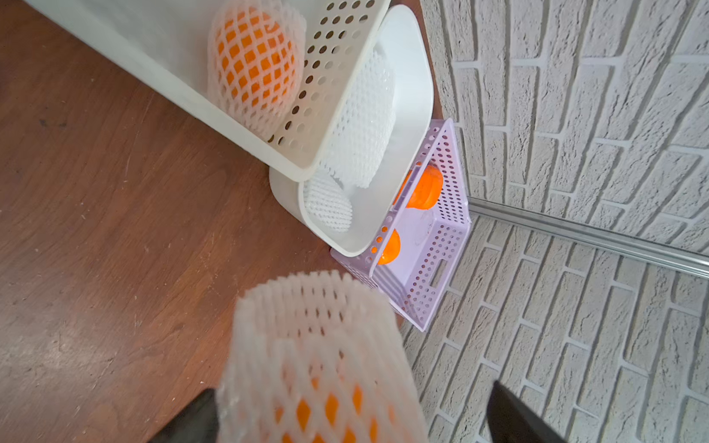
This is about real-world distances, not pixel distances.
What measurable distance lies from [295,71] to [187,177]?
12.2 centimetres

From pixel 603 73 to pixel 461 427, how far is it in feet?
2.239

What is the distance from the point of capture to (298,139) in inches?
9.34

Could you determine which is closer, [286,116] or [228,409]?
[228,409]

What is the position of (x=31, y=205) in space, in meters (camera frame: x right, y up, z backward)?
(-0.198, 0.009, -0.178)

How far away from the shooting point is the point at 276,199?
32.3 centimetres

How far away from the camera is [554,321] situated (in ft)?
2.104

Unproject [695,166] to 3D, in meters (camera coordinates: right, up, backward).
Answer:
(0.531, 0.080, -0.450)

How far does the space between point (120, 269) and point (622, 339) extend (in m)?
0.834

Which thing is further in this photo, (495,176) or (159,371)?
(495,176)

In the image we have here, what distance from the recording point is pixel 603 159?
523mm

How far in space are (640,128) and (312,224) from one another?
52.8cm

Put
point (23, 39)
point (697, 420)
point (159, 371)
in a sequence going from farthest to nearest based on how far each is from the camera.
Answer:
point (697, 420)
point (159, 371)
point (23, 39)

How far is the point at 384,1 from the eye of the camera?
247 mm

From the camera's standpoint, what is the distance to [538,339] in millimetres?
641

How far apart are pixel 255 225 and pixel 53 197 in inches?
6.02

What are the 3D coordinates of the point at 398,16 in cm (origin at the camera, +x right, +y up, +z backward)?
(4.8, 20.7, -31.8)

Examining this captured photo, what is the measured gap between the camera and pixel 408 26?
33.4 cm

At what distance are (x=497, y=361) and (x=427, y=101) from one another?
1.887 feet

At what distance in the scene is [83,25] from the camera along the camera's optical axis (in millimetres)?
118

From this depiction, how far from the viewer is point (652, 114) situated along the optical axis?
422 millimetres

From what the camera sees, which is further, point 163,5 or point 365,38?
point 365,38

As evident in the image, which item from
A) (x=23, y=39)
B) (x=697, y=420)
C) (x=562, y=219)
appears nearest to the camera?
(x=23, y=39)
